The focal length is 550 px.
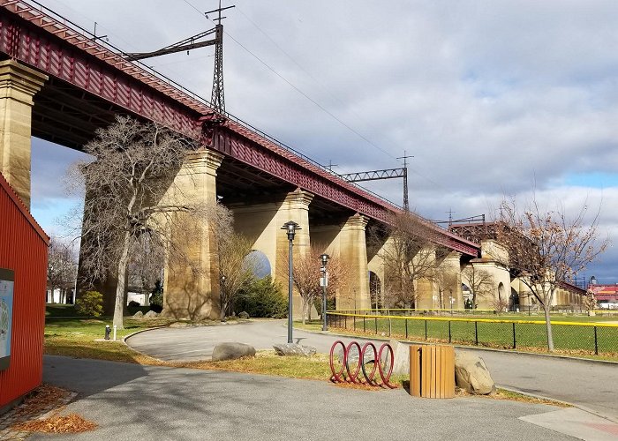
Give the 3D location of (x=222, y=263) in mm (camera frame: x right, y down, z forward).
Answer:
(-7902, 3931, 50094)

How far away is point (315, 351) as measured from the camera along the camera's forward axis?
746 inches

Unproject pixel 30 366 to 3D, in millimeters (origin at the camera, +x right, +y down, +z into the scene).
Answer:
(-5156, 2705, 10102)

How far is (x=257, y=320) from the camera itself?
50344mm

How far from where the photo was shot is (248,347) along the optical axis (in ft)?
59.7

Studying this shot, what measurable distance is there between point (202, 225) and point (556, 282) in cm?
2567

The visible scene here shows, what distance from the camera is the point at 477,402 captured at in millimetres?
10820

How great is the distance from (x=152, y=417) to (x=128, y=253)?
24178 millimetres

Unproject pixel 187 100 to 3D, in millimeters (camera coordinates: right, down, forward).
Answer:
(-8968, -8837, 40312)

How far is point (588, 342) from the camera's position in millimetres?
24219

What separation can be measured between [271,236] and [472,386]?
49.5 m

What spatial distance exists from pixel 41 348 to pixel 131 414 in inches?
126

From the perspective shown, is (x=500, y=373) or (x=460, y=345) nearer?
(x=500, y=373)

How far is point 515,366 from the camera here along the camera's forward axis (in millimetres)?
17375

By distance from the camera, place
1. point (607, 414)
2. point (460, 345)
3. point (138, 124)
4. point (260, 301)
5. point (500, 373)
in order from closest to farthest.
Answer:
point (607, 414)
point (500, 373)
point (460, 345)
point (138, 124)
point (260, 301)

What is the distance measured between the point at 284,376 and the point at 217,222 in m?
23.8

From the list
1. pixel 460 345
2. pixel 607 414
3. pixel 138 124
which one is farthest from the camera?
pixel 138 124

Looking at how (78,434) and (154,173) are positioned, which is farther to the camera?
(154,173)

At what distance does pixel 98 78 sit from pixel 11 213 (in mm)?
26101

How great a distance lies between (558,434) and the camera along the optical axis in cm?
831

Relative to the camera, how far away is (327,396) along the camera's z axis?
1137 cm

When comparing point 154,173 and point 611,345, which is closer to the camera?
point 611,345

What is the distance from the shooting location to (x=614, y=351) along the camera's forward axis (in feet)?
67.9
